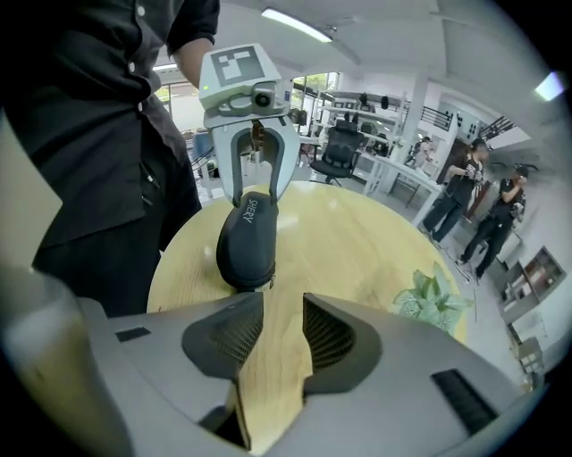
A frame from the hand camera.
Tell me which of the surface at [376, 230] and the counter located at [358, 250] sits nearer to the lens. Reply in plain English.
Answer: The counter located at [358, 250] is closer.
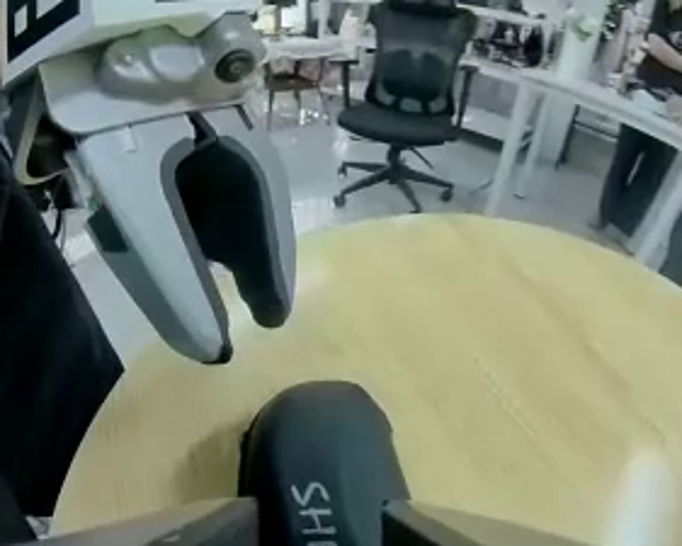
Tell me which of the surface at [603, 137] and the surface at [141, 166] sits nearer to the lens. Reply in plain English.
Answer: The surface at [141, 166] is closer.
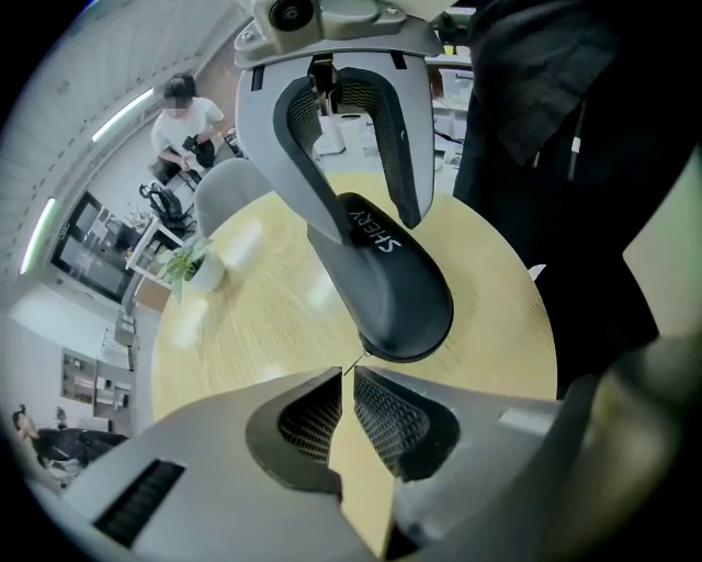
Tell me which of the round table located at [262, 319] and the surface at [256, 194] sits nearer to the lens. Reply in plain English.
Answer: The round table located at [262, 319] is closer.
